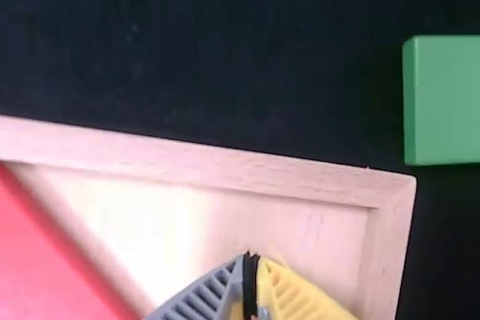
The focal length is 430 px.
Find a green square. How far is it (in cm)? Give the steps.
Location: (466, 97)
Edge pixels: (466, 35), (466, 163)
Size in the image = 163 - 35 = 128 px
True size ≈ 3.6 cm
Distance from the camera = focal length * true size / size in the image = 430 * 3.6 / 128 = 12.1 cm
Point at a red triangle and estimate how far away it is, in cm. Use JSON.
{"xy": [35, 294], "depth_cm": 12.4}
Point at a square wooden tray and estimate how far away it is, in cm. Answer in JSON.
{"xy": [390, 255], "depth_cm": 13.5}
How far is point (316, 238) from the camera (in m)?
0.14
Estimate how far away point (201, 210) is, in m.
0.13
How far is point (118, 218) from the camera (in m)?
0.13
